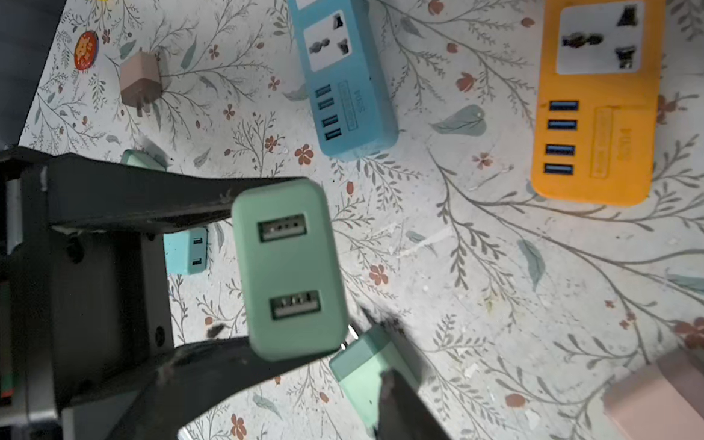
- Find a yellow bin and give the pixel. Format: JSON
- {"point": null}
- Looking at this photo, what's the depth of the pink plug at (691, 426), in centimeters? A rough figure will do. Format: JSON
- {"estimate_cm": 22}
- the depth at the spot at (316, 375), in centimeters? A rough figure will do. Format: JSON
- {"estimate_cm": 33}
